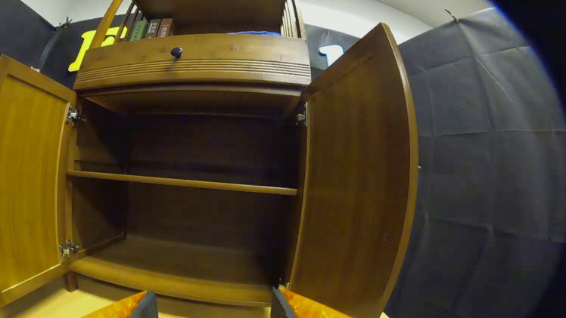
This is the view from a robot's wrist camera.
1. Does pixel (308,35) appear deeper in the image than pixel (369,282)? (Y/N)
Y
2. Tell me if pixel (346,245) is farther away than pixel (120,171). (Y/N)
N
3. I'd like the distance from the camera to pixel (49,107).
13.0 in.
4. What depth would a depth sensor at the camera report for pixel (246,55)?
19.1 in.
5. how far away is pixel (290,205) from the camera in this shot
Around 23.0 in.
